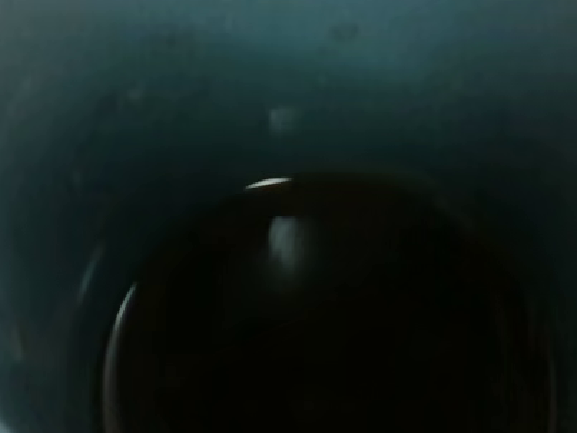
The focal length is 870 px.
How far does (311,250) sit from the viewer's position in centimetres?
17.5

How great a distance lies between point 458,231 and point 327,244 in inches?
1.04

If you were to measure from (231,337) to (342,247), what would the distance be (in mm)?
29

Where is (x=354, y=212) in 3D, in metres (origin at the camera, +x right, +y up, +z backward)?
(0.013, 0.001, -0.176)

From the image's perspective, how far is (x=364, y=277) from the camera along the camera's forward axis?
17.5 cm

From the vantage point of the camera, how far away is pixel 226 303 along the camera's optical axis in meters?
0.172

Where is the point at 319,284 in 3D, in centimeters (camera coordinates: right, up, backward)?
(0.6, -1.4, -17.4)

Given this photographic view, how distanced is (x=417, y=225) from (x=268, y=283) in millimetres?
32

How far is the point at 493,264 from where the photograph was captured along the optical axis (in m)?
0.169

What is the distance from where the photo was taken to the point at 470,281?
0.172 m

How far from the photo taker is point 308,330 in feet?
0.561

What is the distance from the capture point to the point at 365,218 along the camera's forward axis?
17.6cm

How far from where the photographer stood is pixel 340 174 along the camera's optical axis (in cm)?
17.4

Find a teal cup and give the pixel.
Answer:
[5, 136]
